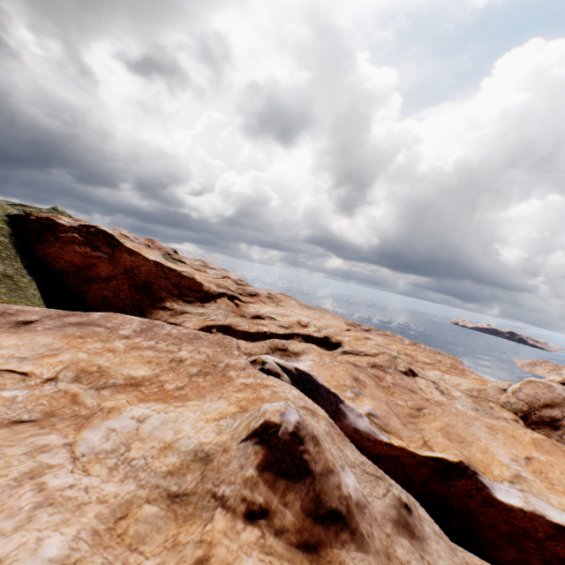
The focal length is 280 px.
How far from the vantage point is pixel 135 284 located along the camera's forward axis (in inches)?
1325

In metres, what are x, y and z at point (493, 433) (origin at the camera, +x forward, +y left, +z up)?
(23.25, -17.33, -12.46)

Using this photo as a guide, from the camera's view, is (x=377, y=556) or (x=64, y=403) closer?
(x=377, y=556)

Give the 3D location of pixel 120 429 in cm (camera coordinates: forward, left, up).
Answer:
(1241, 712, -646)

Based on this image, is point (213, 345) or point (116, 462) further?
point (213, 345)

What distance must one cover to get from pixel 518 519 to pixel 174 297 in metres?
35.8

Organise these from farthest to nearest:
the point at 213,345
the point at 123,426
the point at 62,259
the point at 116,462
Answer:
1. the point at 62,259
2. the point at 213,345
3. the point at 123,426
4. the point at 116,462

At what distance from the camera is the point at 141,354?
717 inches

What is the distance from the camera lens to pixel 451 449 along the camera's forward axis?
57.7 ft

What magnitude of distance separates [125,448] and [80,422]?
2662mm

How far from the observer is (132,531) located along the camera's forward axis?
8688 mm

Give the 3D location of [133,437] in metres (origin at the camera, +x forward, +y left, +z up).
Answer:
(12.17, 6.41, -6.68)

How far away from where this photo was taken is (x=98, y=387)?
1491cm

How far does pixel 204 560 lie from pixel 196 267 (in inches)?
2000

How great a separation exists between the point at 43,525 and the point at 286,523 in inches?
280

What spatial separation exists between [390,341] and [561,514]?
37802 millimetres

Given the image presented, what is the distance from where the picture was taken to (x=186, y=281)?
37.8 m

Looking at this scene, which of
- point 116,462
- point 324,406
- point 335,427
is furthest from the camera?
point 324,406

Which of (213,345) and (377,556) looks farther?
(213,345)

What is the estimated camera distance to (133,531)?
8688 millimetres

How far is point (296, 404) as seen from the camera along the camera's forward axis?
16.3 meters

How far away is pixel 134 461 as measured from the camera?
11.1 metres

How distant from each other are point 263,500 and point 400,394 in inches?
813
